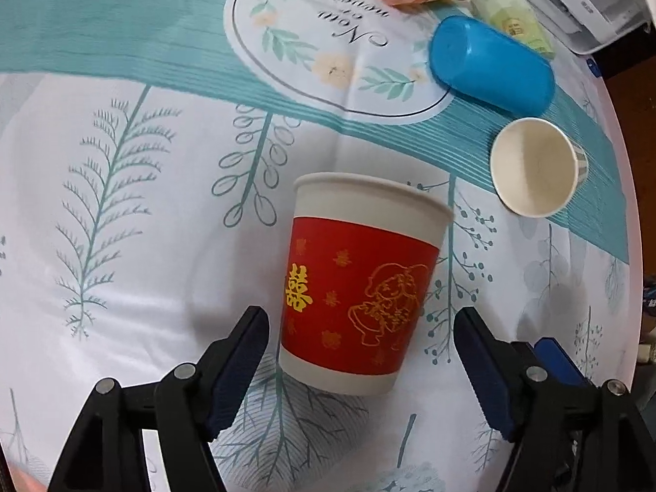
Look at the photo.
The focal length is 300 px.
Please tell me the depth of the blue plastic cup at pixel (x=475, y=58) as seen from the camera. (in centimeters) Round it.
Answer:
Approx. 18 centimeters
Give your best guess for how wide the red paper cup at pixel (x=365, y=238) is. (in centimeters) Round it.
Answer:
Approx. 5 centimeters
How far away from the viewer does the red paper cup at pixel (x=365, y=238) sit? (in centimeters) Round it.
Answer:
Approx. 10 centimeters
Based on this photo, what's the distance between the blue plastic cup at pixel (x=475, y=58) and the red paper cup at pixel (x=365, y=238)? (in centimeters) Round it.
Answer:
Approx. 17 centimeters
